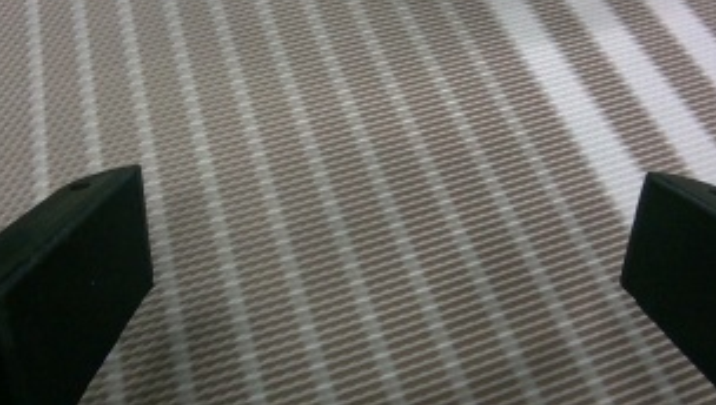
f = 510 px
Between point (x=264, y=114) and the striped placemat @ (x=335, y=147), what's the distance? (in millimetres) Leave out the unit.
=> 20
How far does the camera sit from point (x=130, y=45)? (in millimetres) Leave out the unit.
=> 136
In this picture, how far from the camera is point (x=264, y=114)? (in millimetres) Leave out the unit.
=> 129
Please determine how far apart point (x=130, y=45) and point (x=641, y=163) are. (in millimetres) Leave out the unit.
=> 137
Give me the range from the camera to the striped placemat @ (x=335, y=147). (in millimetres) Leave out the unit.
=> 125
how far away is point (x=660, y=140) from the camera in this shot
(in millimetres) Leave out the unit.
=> 131
